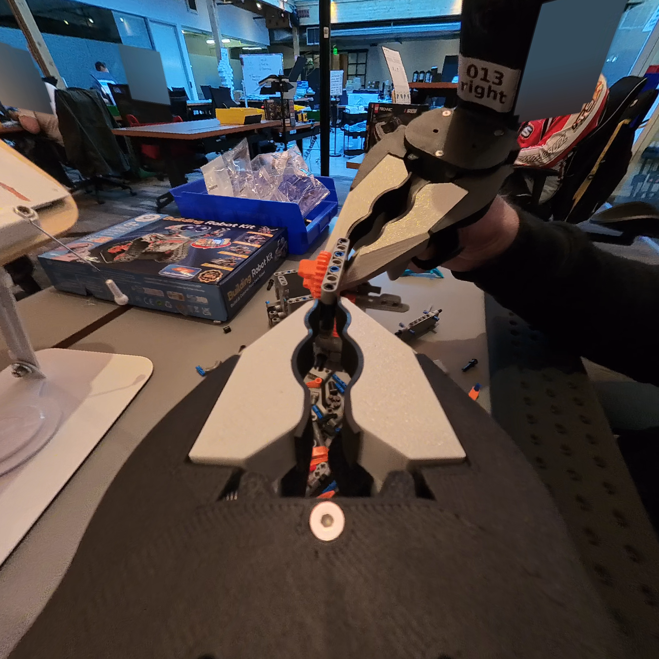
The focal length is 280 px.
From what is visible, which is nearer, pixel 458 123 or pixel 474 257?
pixel 458 123

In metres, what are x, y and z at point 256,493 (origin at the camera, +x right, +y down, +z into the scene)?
(-0.015, 0.033, 0.056)

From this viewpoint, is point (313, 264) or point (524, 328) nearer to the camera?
point (313, 264)

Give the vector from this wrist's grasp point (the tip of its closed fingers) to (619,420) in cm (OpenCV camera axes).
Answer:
(38.6, 13.7, 21.6)

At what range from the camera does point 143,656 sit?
3.6 cm

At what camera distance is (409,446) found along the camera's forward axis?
0.066 m

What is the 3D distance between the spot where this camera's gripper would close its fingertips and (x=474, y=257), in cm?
16.5

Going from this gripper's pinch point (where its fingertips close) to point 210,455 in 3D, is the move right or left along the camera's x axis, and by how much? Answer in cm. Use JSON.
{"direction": "left", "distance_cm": 2.8}

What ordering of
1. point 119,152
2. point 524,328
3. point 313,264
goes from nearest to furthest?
point 313,264
point 524,328
point 119,152

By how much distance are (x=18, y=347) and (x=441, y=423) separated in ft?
1.301

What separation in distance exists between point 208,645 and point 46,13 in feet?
26.914

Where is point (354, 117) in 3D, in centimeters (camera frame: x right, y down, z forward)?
(42.6, -367.3, 479.9)

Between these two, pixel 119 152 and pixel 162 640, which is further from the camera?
pixel 119 152

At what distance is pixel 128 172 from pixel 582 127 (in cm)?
477.0

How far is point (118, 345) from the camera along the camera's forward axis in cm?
35.6

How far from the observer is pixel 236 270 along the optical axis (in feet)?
1.277

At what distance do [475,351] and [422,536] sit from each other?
34.9 cm

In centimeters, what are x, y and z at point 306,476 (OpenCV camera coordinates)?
(-1.9, 12.3, 23.0)

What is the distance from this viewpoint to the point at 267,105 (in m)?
2.671

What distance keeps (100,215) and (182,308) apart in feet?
11.212

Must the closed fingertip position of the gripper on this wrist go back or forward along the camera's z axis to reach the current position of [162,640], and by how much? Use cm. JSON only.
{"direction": "back", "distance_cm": 11.4}

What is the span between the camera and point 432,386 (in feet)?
0.269

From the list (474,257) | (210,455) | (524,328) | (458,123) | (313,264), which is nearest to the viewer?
(210,455)

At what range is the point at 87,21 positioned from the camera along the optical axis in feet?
15.740

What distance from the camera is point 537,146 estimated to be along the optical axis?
1.437 meters

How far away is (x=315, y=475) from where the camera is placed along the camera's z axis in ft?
0.767

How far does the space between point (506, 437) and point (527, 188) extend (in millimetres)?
2054
